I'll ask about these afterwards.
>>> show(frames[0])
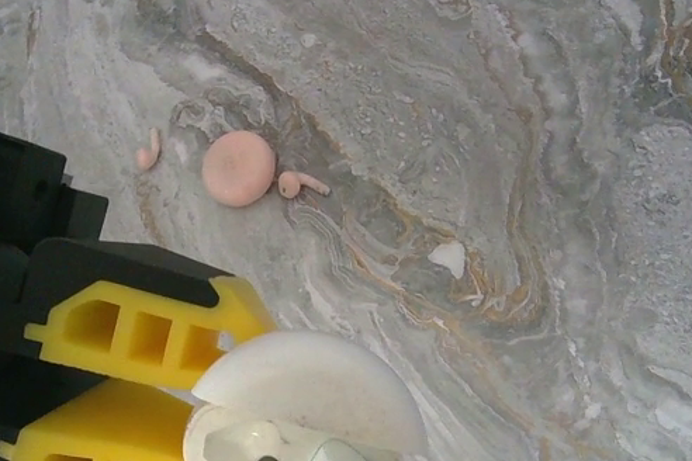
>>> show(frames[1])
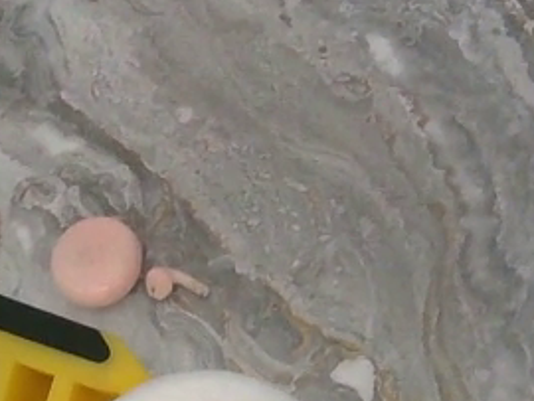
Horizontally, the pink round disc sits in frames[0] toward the left.
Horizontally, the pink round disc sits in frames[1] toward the left.
